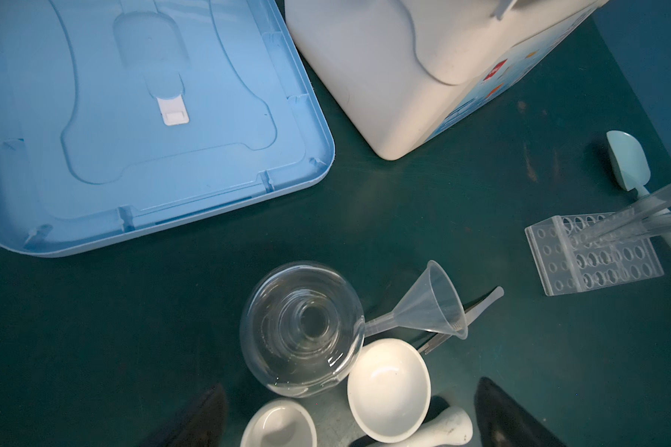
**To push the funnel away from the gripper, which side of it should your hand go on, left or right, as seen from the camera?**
left

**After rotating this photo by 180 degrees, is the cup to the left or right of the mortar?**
right

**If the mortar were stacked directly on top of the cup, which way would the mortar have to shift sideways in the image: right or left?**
left

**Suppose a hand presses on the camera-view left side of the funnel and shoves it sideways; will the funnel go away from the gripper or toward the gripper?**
away from the gripper

